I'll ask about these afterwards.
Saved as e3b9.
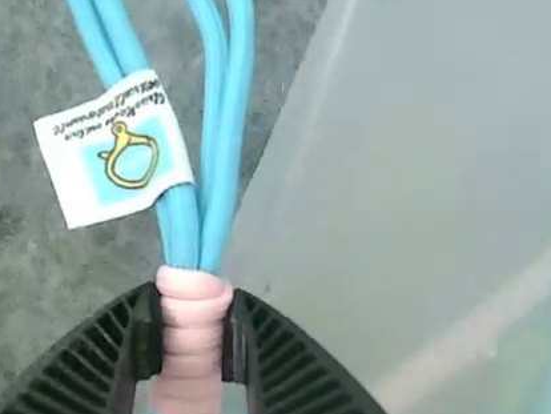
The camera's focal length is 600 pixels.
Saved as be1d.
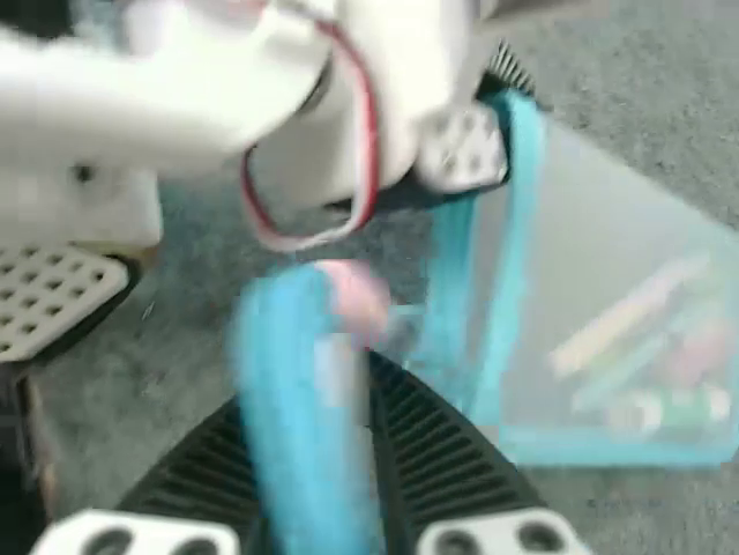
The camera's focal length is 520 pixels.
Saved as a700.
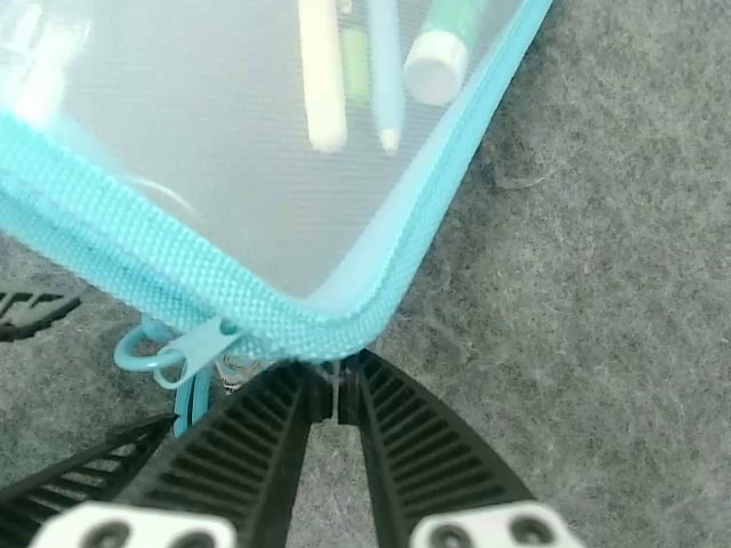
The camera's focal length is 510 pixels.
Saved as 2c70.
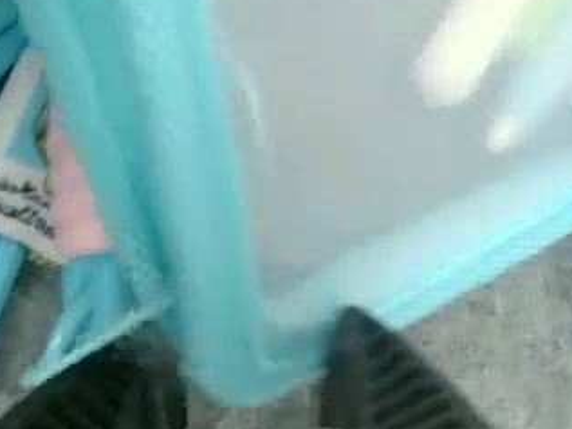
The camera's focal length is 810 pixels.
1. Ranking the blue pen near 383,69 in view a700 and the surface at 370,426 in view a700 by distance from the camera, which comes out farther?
the blue pen near 383,69 in view a700
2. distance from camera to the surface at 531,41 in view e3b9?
226 millimetres
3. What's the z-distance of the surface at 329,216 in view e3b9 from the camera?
208 millimetres
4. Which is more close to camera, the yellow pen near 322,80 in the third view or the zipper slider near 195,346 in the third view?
the zipper slider
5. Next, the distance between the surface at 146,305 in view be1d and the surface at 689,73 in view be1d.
331 millimetres
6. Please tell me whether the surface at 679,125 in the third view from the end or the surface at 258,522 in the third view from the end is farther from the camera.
the surface at 679,125 in the third view from the end
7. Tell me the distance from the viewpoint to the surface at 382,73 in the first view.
214 millimetres
